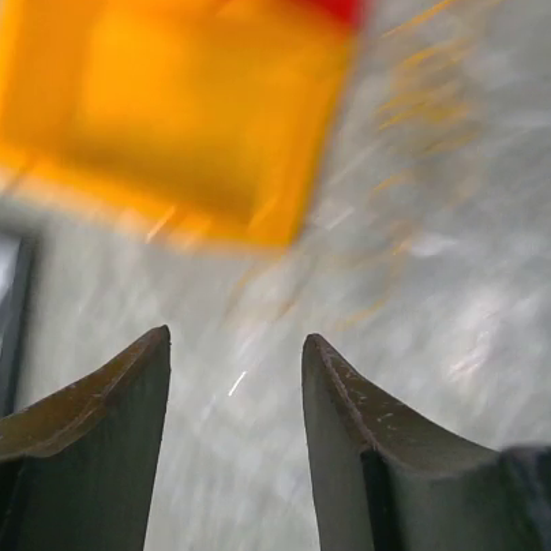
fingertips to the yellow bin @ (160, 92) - 24.1 cm
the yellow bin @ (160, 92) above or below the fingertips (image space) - above
